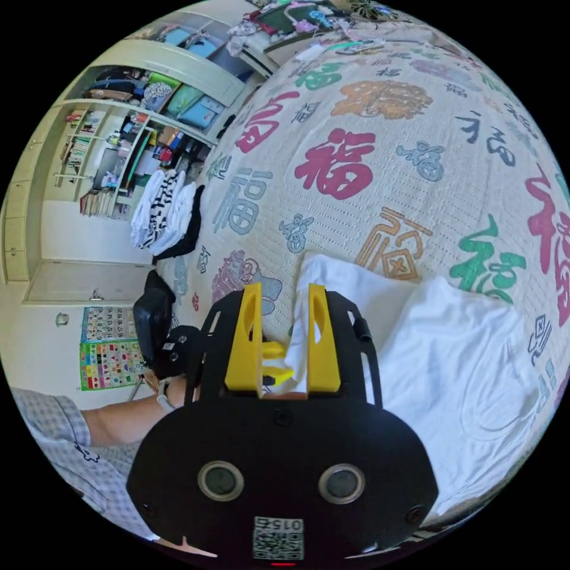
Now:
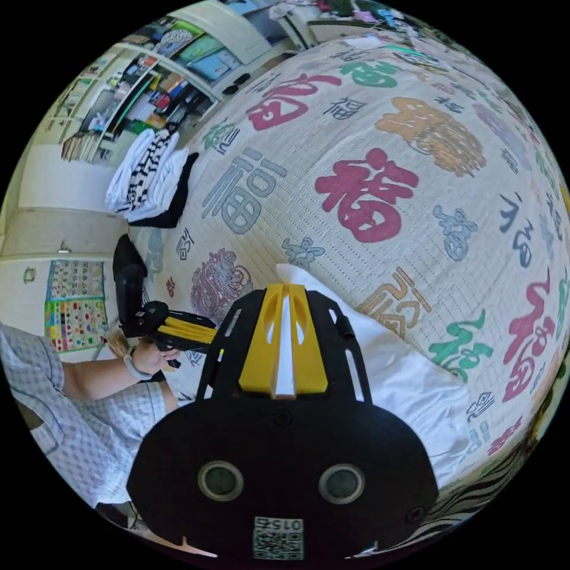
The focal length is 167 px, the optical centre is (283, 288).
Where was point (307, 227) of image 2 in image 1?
[295, 207]
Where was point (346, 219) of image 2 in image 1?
[325, 188]
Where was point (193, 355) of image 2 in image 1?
hidden
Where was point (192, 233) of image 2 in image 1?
[208, 248]
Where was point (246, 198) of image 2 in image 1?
[245, 204]
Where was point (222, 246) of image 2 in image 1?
[233, 249]
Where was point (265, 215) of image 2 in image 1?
[262, 212]
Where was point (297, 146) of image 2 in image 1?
[276, 153]
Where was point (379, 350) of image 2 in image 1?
[394, 296]
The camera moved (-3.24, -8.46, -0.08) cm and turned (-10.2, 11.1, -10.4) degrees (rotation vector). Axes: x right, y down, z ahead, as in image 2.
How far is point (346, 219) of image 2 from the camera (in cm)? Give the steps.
In image 1: (325, 188)
Lens distortion: too large to triangulate
Depth ~ 20.0 cm
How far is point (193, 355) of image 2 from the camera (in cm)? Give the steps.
In image 1: hidden, so can't triangulate
Depth ~ 34.7 cm
